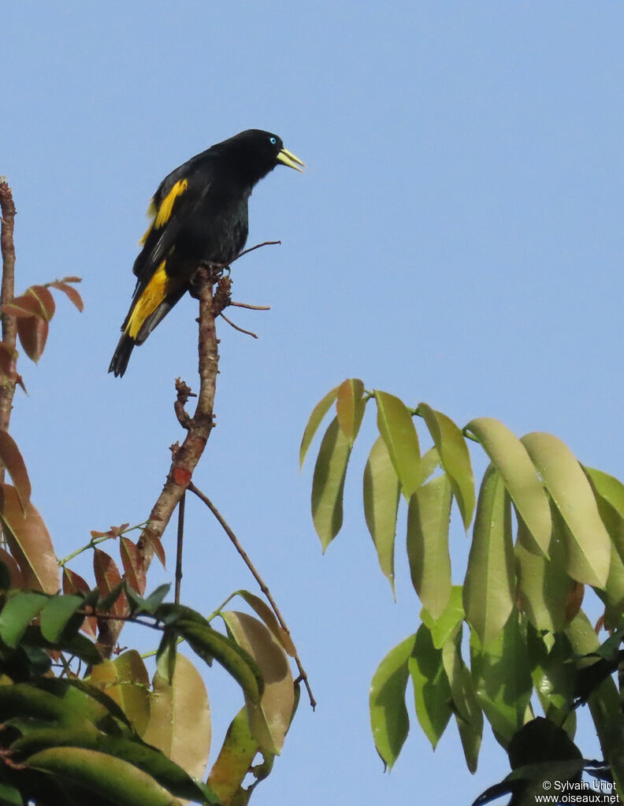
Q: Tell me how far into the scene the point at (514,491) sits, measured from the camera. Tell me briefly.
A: Roughly 143 cm.
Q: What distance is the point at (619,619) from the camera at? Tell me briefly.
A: Looks like 146 cm.
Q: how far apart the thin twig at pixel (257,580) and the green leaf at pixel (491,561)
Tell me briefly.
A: Estimated: 23 cm.
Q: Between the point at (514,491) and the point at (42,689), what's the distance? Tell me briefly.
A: Best guess: 43 cm.
